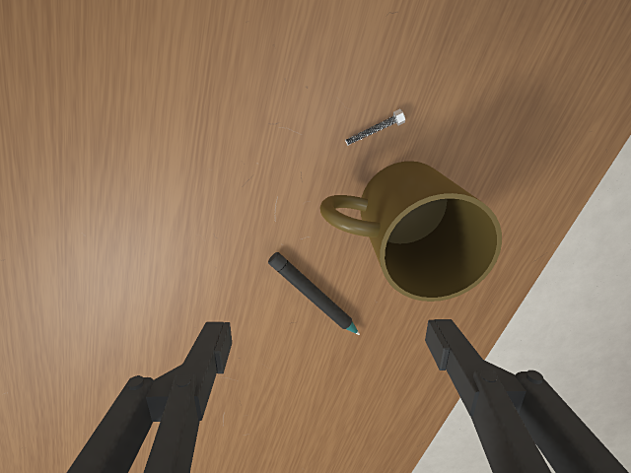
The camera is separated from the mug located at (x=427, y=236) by 11.4 inches.
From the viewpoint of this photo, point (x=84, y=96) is 9.6 inches away.
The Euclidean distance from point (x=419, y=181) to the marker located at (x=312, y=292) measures 5.5 inches.
